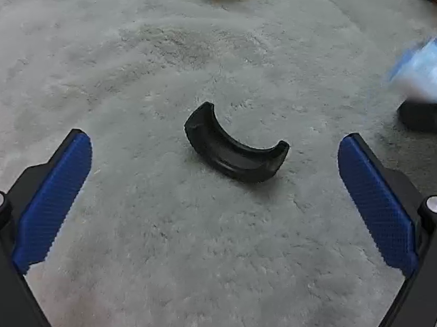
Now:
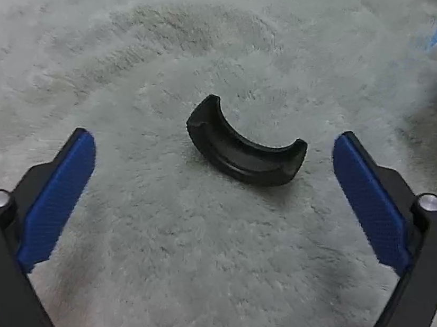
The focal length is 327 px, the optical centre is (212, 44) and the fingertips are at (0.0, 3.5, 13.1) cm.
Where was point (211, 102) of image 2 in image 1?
[206, 108]
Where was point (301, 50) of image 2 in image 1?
[291, 65]
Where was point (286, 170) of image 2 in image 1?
[269, 168]
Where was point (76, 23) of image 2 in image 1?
[88, 39]
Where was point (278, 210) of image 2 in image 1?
[263, 204]
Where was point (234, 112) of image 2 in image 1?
[227, 118]
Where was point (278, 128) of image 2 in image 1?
[266, 132]
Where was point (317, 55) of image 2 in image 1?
[306, 69]
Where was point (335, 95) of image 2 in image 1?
[319, 104]
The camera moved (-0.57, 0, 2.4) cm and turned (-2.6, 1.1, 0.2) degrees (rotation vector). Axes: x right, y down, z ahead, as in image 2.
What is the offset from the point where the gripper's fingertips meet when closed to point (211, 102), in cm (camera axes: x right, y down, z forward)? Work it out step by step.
Match in image 1: (206, 108)
Lens distortion: small
Corrected for the turn = (206, 108) rotated by (2.6, -1.1, -0.2) degrees = (200, 93)
Shift in x = 200 - 211 = -11 px
Pixels from centre = 200 - 212 = -12 px
Depth = (focal length · move right - pixels from centre · move ahead) / shift = (327 · (-0.57) - (-12) · 2.4) / (-11) = (-186.39 - (-28.8)) / (-11) = -157.59 / (-11) = 14.3 cm
Right of the camera = (x - centre x) · depth / focal length = (211 - 212) · 14.3 / 327 = 0.0 cm
Down from the camera = (y - centre y) · depth / focal length = (102 - 44) · 14.3 / 327 = 2.5 cm
Offset = (right, down, depth) - fingertips = (0.0, 2.5, 14.3) - (0.0, 3.5, 13.1) = (0.0, -1.0, 1.2) cm
Would closing now pinch that exact spot? maybe
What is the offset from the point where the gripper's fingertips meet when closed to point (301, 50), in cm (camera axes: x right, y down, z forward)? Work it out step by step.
Match in image 1: (291, 65)
Lens distortion: small
Corrected for the turn = (291, 65) rotated by (2.6, -1.1, -0.2) degrees = (284, 50)
Shift in x = 284 - 301 = -17 px
Pixels from centre = 284 - 212 = 72 px
Depth = (focal length · move right - pixels from centre · move ahead) / shift = (327 · (-0.57) - 72 · 2.4) / (-17) = (-186.39 - 172.8) / (-17) = -359.19 / (-17) = 21.1 cm
Right of the camera ≈ 5.9 cm
Down from the camera ≈ 0.4 cm
Offset = (right, down, depth) - fingertips = (5.9, 0.4, 21.1) - (0.0, 3.5, 13.1) = (5.9, -3.1, 8.0) cm
Would closing now pinch that exact spot? no
